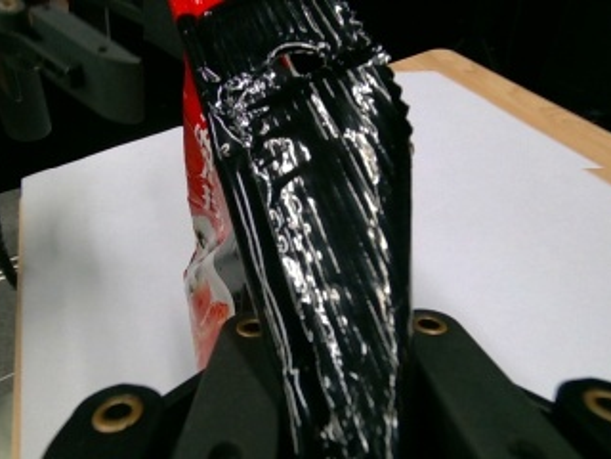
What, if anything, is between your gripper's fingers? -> A shiny, crinkled black and red packet
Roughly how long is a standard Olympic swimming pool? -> 50 metres
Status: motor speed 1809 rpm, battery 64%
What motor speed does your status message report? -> The reported motor speed is 1809 rpm.
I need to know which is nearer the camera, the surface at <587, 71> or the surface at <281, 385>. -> The surface at <281, 385>
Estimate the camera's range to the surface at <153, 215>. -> 391 mm
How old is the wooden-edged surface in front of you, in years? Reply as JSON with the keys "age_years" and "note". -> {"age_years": null, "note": "I can't tell its age from a photo."}
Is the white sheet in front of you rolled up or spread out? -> The white sheet is spread out.
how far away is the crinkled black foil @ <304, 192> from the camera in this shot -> 70 mm
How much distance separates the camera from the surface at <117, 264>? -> 352 mm
